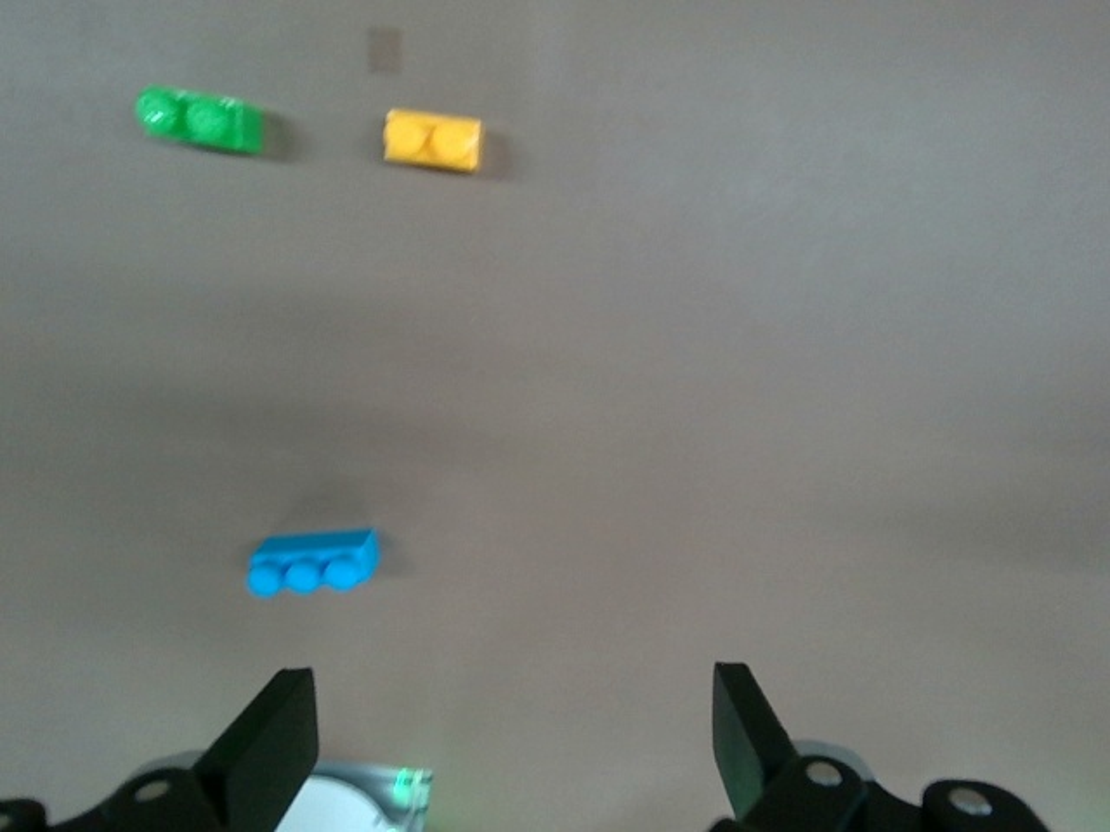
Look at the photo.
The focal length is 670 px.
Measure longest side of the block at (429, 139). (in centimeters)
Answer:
7 cm
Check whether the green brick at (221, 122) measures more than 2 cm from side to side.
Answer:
yes
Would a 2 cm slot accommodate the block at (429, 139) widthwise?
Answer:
no
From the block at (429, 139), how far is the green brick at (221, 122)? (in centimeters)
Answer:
14 cm
